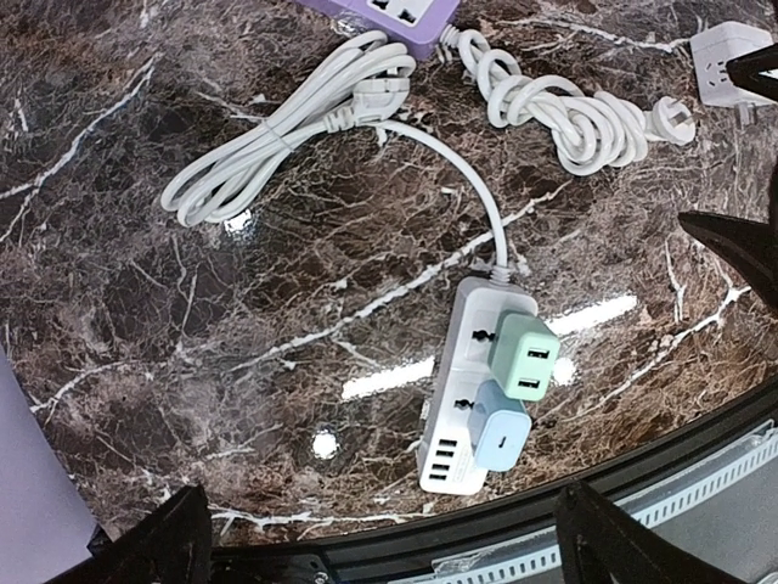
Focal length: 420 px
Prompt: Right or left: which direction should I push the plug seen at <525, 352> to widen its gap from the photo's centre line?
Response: right

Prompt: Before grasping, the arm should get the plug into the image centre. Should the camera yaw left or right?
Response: right

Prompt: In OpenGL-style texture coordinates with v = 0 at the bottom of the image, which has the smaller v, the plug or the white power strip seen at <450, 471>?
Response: the white power strip

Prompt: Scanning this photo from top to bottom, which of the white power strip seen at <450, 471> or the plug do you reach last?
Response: the white power strip

